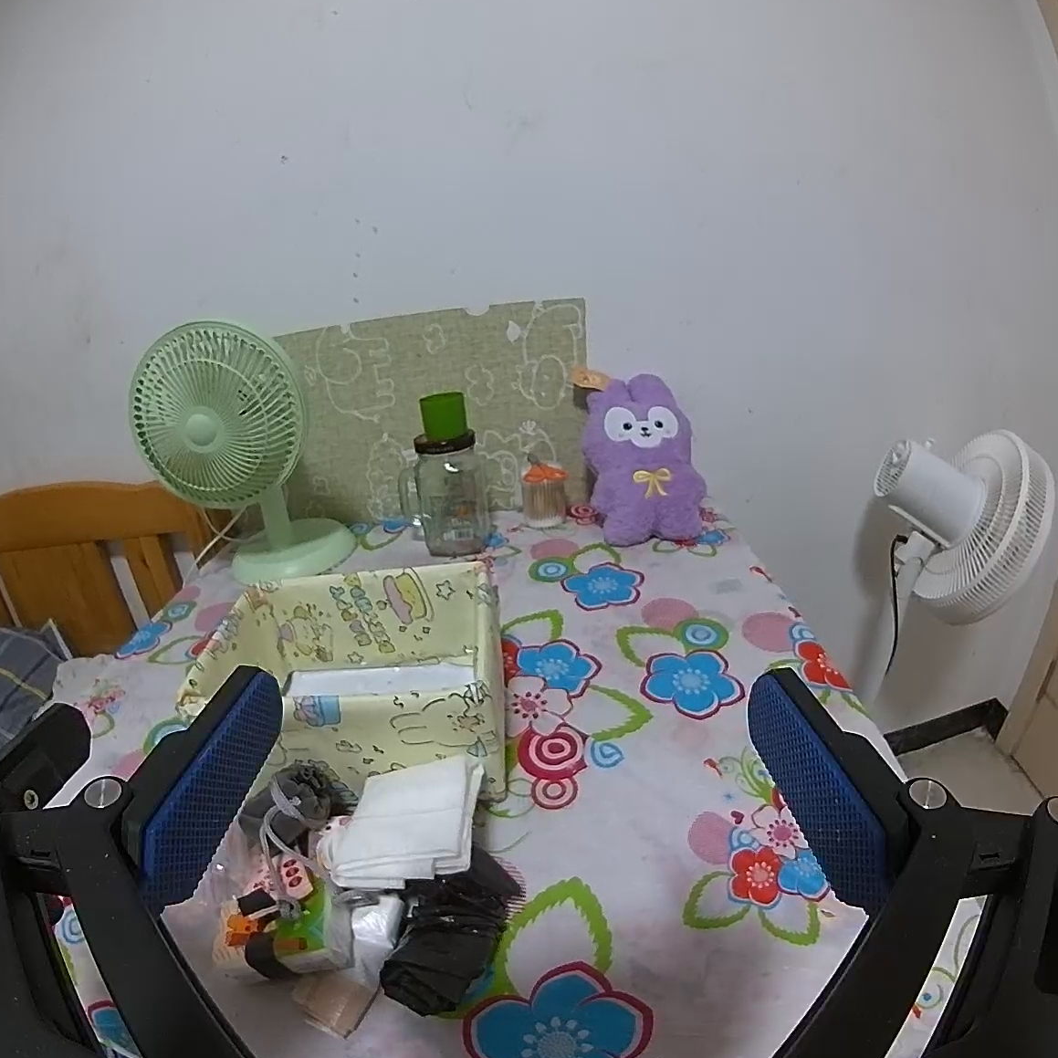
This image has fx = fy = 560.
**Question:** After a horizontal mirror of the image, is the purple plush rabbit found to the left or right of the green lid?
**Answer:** Left.

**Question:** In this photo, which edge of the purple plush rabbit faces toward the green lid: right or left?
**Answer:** Left.

